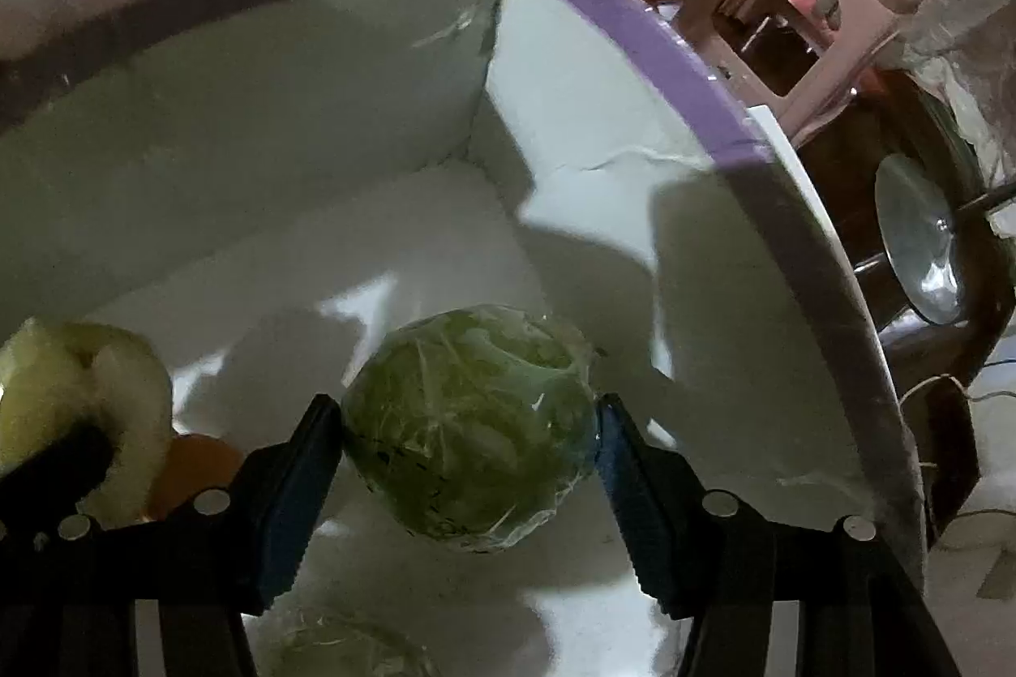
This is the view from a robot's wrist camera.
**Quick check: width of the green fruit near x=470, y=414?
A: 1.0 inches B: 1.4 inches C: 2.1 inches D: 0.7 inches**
C

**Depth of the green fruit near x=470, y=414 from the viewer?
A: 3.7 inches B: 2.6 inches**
A

